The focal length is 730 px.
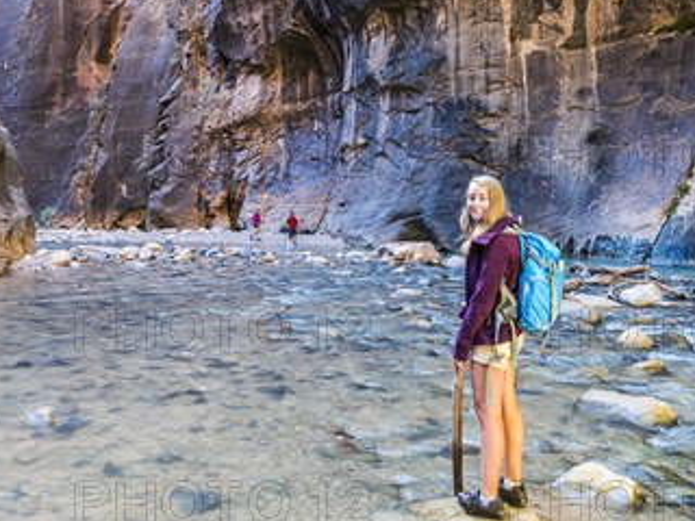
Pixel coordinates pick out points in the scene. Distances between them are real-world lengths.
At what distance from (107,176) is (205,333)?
3671cm

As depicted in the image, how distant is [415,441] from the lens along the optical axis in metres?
4.12

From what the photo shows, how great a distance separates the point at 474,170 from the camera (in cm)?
2175

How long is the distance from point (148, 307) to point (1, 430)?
514 cm

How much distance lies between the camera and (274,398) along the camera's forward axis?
4908 millimetres

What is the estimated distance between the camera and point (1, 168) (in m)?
13.7

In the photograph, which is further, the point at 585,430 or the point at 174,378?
the point at 174,378

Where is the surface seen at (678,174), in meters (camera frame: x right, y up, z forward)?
(8.03, 2.13, 18.42)

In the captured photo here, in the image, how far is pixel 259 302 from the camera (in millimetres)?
9564

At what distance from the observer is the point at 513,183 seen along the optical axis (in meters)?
21.2

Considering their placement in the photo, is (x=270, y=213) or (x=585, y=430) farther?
(x=270, y=213)

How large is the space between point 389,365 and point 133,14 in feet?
142

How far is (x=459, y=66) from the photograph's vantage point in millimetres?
22323

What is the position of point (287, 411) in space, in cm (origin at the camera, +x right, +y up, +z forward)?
(-38, -94, 462)

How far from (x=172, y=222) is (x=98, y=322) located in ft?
96.3

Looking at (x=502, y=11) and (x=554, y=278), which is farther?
(x=502, y=11)

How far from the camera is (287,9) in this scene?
2929 centimetres

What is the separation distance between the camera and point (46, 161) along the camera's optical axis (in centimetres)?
4494

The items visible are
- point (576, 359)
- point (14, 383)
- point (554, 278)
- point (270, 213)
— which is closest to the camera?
point (554, 278)

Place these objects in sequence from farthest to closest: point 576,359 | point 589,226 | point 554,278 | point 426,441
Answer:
point 589,226, point 576,359, point 426,441, point 554,278

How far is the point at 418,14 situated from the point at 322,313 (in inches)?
676

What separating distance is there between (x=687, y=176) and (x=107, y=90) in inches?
1413

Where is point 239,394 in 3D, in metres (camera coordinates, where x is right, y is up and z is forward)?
(-0.74, -0.90, 4.99)
